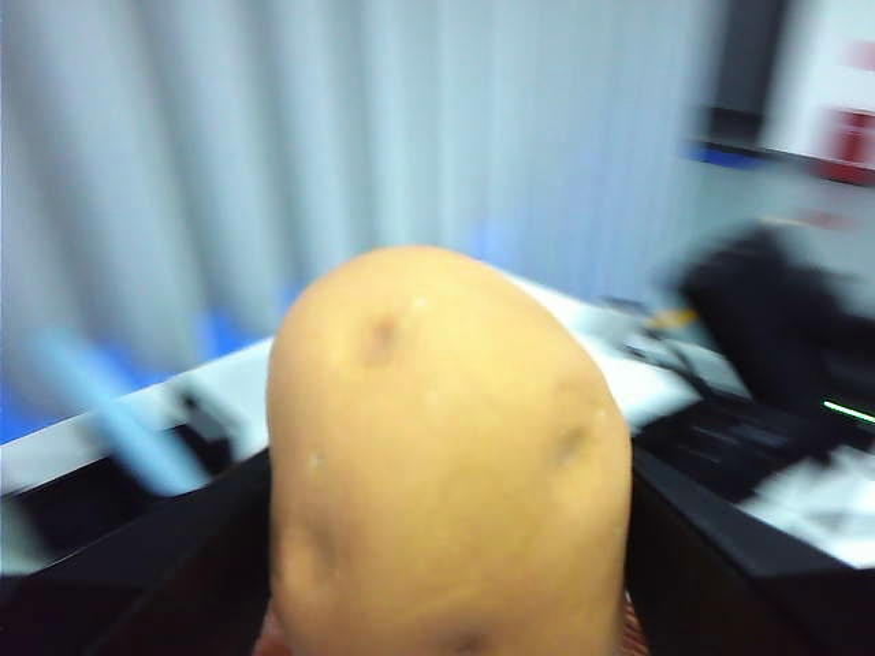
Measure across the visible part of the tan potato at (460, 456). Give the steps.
Physical size ~ 5.7 cm
Endpoints: (270, 447), (630, 464)
Size in the image = sqrt((630 - 270)**2 + (464 - 447)**2) = 360 px
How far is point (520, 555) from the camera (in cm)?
8.4
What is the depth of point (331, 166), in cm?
90.4
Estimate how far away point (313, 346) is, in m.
0.091
